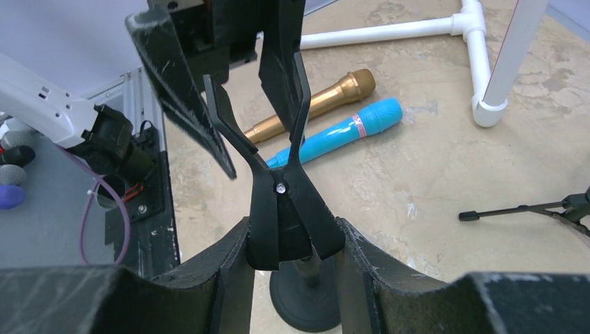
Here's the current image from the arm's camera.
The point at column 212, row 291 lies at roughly 2.5 inches from the camera.
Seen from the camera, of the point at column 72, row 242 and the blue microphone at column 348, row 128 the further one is the point at column 72, row 242.
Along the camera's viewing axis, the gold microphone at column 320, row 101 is 19.5 inches out.
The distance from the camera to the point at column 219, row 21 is 7.6 inches.
